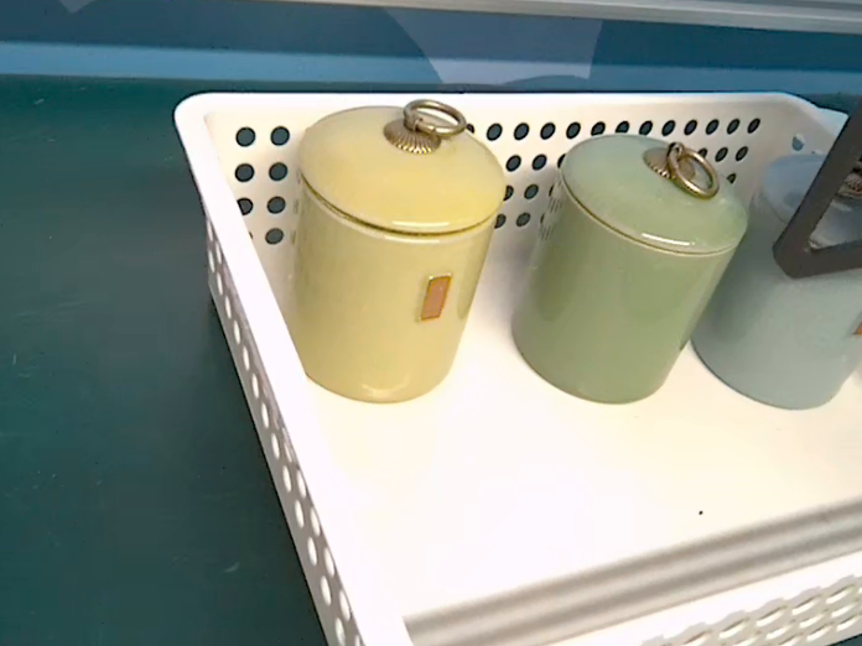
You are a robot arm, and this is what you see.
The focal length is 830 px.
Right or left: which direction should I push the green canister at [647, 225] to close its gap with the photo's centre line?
left
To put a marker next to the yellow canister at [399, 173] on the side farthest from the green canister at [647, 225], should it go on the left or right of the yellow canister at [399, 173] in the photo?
left
